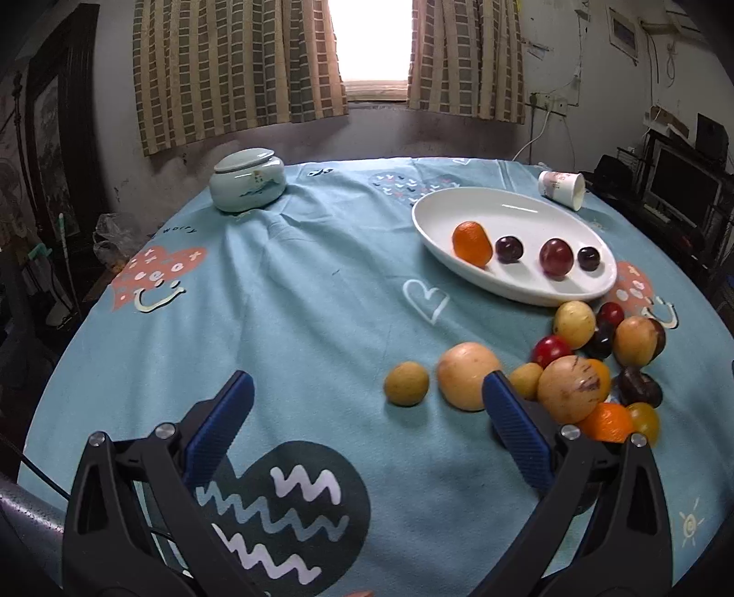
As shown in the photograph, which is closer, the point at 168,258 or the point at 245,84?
the point at 168,258

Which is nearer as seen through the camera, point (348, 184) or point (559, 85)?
point (348, 184)

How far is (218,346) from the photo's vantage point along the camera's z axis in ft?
0.670

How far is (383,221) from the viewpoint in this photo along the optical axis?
363 mm

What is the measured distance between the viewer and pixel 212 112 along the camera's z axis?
804mm

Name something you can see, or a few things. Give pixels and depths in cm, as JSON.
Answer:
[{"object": "large tan fruit", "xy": [466, 374], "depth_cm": 15.5}, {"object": "white oval plate", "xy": [528, 215], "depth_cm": 35.6}, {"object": "pale lidded ceramic jar", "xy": [247, 179], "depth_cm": 38.3}, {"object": "paper cup", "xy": [561, 188], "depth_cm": 39.9}]

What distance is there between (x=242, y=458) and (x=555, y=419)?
0.184 meters

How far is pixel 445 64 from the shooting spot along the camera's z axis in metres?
0.698

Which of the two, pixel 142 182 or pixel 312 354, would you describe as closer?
pixel 312 354

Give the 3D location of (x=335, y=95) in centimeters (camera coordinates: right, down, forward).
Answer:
(-11.0, -68.4, 81.1)

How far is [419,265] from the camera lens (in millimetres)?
281

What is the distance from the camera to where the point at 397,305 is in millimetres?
239

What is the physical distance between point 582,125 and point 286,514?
158.6cm

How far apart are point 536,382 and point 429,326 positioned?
3.75 inches

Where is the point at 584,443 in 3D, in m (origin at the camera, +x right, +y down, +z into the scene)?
(0.064, 0.045, 0.055)

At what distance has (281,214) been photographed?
381 millimetres

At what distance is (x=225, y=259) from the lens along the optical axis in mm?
299

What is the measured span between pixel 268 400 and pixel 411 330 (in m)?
0.119
